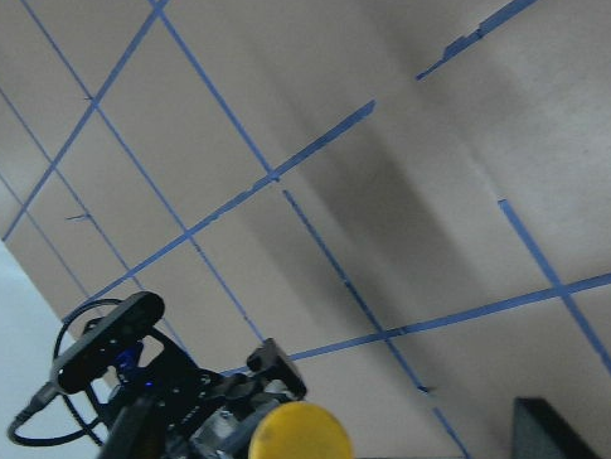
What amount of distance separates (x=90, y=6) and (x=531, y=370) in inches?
26.56

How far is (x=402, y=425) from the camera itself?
796 millimetres

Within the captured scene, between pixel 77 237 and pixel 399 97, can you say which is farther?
pixel 77 237

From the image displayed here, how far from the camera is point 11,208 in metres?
1.209

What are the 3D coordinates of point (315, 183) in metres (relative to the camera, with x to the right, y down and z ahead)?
(0.011, -0.052, 0.663)

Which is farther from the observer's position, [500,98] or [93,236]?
[93,236]

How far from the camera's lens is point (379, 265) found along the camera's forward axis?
2.194ft

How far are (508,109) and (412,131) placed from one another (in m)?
0.094

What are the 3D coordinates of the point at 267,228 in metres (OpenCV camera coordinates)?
(-0.049, -0.001, 0.754)

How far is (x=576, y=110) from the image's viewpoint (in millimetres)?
457

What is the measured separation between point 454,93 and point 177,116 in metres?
0.379

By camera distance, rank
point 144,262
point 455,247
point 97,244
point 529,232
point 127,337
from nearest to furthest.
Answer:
point 127,337
point 529,232
point 455,247
point 144,262
point 97,244

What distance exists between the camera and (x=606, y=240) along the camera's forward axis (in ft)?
1.631

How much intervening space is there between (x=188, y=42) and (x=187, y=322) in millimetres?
518

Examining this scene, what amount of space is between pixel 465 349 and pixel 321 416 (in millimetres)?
373

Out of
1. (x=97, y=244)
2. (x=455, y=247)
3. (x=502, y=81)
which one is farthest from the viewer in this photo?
(x=97, y=244)

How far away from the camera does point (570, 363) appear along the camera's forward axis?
58.3cm

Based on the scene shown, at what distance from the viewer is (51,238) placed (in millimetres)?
1169

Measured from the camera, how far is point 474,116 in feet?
1.672

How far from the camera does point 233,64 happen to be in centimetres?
64.2

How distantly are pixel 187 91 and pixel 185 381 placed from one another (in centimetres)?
41.7

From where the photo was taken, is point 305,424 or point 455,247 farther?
point 455,247

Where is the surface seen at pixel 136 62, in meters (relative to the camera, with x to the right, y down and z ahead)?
(-0.216, -0.214, 0.736)
